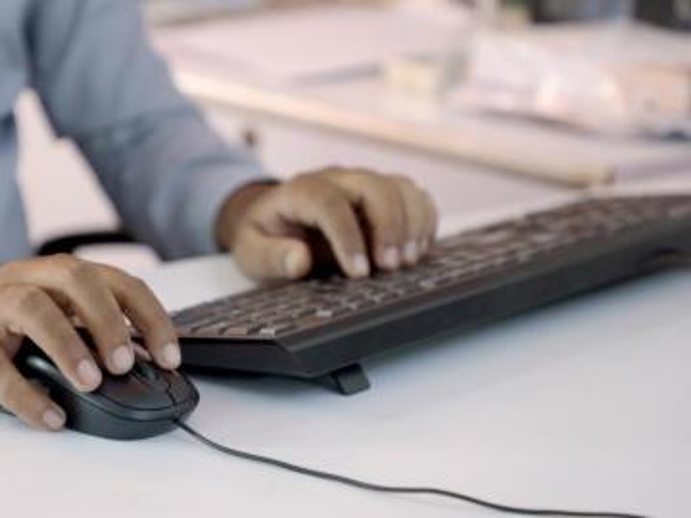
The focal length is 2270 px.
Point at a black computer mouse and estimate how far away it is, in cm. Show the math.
Position in the image: (116, 398)
Edges: (20, 371), (190, 411)
Apparent span = sqrt((190 - 20)^2 + (411 - 371)^2) = 175 px
Physical span: about 8.3 cm
Distance from the camera = focal length * physical span / apparent span = 2270 * 8.3 / 175 = 107.7 cm
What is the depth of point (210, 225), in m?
1.502
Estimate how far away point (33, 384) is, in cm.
108.5
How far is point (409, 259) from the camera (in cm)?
128.6
